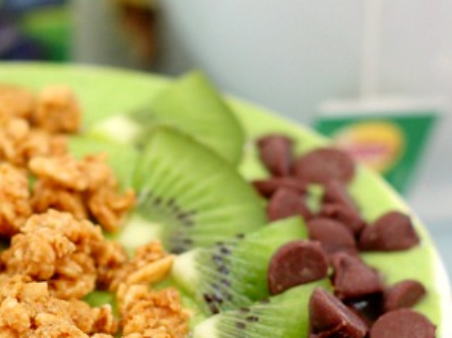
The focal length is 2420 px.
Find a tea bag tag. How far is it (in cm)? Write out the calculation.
Position in the image: (383, 132)
Opposite edges: (315, 117), (428, 143)
Size in pixels = √((428 - 315)² + (143 - 117)²) = 116 px
Physical size ≈ 2.5 cm
Distance from the camera = focal length × physical size / size in pixels = 2420 × 2.5 / 116 = 52.2 cm
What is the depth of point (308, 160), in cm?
46.7
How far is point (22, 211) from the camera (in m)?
0.445
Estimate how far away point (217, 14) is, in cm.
54.2
